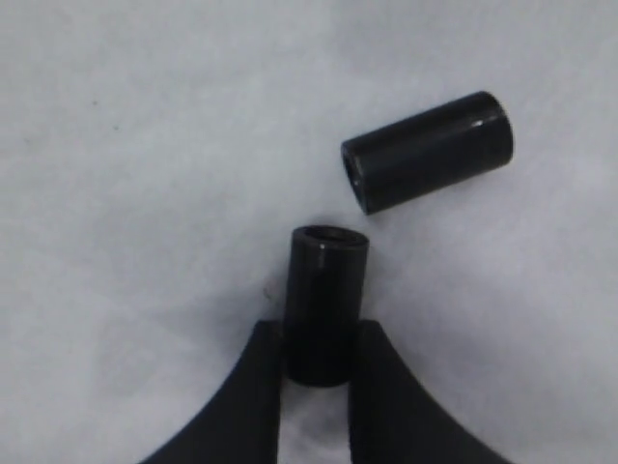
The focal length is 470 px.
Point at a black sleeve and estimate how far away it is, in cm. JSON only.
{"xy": [324, 290], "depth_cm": 10.3}
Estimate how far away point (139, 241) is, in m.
0.114
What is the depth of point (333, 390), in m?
0.131
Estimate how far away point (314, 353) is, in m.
0.106
